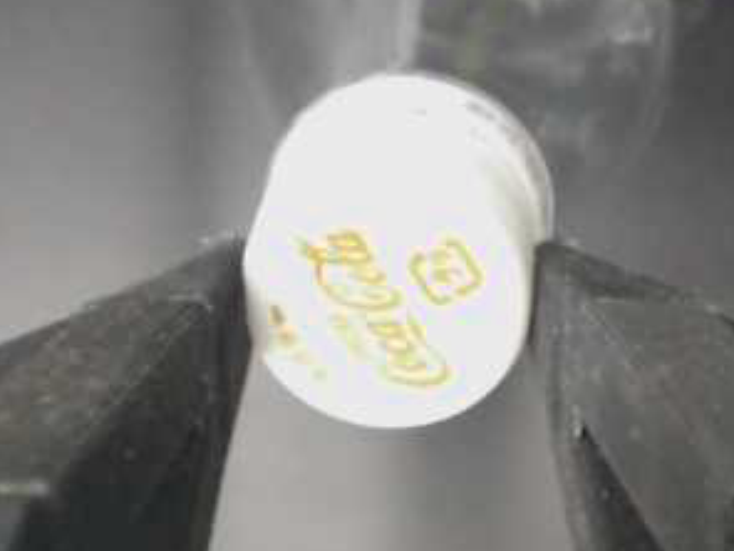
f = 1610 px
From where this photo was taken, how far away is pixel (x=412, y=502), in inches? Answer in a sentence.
From the lens, pixel (x=412, y=502) is about 15.4 inches away.

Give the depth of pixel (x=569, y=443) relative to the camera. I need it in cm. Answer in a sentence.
The depth of pixel (x=569, y=443) is 14.2 centimeters.

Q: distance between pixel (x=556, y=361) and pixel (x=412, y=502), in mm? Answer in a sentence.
Going straight from pixel (x=556, y=361) to pixel (x=412, y=502) covers 249 millimeters.

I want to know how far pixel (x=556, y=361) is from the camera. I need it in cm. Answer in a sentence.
The range from the camera to pixel (x=556, y=361) is 14.7 centimeters.

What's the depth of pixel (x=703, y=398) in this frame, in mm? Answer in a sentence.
The distance from the camera to pixel (x=703, y=398) is 105 millimeters.

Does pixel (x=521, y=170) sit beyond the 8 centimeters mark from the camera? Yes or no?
yes

